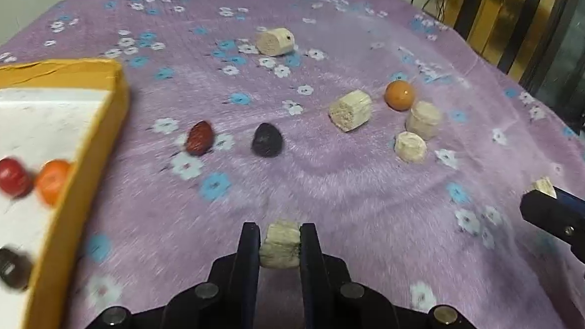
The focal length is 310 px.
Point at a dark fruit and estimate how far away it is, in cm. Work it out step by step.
Location: (266, 145)
Opposite edges: (264, 156), (273, 125)
Apparent size = √((273 − 264)² + (156 − 125)²) = 32 px
Physical size ≈ 2.3 cm
Distance from the camera = focal length × physical size ÷ apparent size = 310 × 2.3 ÷ 32 = 22.3 cm
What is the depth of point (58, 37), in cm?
34.7
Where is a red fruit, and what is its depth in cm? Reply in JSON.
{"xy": [18, 176], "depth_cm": 15.3}
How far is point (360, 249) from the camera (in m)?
0.179
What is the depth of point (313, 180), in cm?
21.6
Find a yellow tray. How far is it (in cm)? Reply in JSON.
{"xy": [106, 127], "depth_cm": 19.0}
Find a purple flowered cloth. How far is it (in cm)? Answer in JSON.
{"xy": [438, 230], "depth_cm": 19.6}
